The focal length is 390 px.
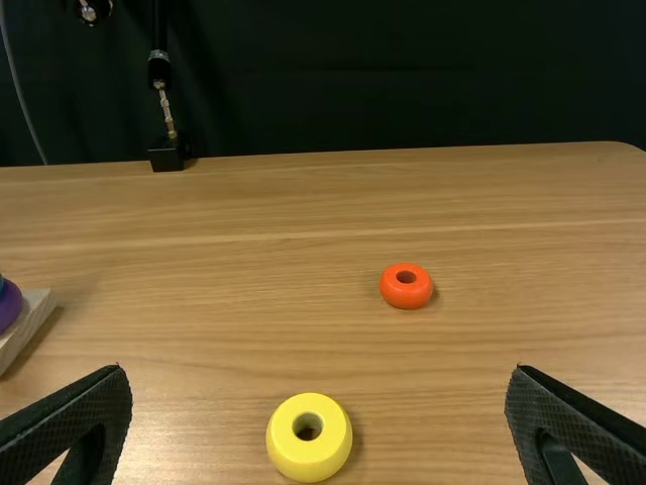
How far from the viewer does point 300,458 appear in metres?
0.206

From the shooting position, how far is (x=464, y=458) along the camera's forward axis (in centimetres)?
22.2

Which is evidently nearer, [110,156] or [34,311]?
[34,311]

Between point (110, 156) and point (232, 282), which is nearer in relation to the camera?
point (232, 282)

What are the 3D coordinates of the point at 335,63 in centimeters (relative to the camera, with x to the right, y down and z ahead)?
(3.2, -29.9, 64.5)

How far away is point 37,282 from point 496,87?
70.5 centimetres

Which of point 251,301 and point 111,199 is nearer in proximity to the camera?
point 251,301

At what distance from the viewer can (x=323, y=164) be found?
57.5 cm

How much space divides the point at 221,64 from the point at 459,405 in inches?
24.54

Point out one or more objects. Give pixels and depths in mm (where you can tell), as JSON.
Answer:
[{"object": "yellow ring", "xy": [282, 445]}, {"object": "orange ring", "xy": [406, 297]}, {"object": "dark backdrop", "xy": [404, 76], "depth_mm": 653}]

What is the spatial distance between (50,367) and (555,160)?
63.4 cm

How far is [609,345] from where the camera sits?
283 millimetres

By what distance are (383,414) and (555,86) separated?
657 millimetres

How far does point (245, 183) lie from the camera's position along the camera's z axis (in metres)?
0.534

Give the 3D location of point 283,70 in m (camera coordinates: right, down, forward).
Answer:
(-0.056, -0.292, 0.655)

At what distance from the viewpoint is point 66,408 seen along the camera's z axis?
73mm

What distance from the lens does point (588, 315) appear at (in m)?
0.307

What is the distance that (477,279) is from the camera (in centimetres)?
34.9
